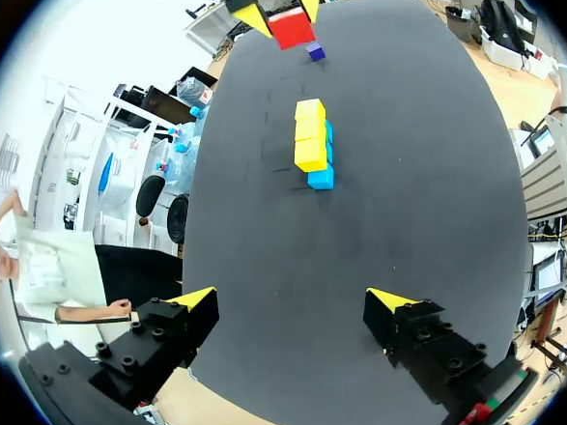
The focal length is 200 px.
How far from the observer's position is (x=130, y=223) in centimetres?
111.7

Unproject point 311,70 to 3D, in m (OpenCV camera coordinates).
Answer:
(0.057, -0.304, 0.356)

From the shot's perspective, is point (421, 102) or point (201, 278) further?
point (201, 278)

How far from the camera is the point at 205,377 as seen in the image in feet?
1.182

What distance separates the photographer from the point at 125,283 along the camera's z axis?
718 millimetres

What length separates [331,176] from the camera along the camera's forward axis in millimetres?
288

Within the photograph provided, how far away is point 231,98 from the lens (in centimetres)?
46.8

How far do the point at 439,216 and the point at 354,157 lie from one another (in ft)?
0.497

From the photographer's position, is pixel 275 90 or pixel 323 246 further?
pixel 275 90

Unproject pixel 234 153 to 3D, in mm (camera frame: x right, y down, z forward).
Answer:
(-106, -128, 415)

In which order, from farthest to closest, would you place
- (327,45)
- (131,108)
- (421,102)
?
(131,108) → (327,45) → (421,102)

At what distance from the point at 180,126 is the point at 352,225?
151.6 centimetres

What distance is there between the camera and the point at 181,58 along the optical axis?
1.749 meters

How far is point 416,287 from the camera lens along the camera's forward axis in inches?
8.40

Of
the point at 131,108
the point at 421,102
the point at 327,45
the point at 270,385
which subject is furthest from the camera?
the point at 131,108

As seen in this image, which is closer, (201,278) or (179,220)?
(201,278)

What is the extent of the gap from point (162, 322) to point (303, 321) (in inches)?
10.37

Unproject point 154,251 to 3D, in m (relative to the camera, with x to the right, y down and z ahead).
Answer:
(-0.757, 0.223, 0.998)

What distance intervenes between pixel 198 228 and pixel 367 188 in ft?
1.172

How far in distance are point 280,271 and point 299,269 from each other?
34mm

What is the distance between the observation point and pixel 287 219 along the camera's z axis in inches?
12.81

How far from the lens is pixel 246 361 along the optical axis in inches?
12.43

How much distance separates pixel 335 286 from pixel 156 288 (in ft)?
3.367
